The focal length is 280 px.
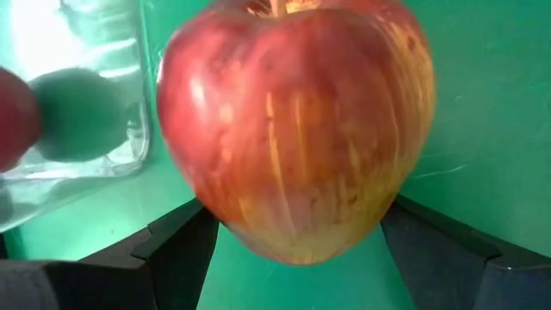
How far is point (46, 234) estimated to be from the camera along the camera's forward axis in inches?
7.18

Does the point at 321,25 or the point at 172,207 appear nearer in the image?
the point at 321,25

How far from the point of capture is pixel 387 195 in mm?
75

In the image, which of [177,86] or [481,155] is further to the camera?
[481,155]

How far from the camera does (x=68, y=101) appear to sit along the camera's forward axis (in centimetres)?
15.9

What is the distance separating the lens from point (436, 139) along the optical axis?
112mm

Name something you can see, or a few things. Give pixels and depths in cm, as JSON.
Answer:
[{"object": "red-orange apple", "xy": [293, 129], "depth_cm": 5.9}]

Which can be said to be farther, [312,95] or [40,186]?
[40,186]

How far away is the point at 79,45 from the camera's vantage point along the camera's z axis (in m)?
0.151

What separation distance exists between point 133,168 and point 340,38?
0.448 feet

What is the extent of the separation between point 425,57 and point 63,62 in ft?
0.597

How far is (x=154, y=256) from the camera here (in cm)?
6.0

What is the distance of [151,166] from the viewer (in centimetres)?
15.1

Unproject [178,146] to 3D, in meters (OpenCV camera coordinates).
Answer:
(-0.025, -0.003, 0.071)

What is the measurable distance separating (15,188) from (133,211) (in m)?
0.094

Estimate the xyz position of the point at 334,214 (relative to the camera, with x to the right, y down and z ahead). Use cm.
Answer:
(1.4, 1.4, 7.0)

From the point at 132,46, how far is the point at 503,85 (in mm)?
167

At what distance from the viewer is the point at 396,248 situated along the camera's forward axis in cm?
9.4
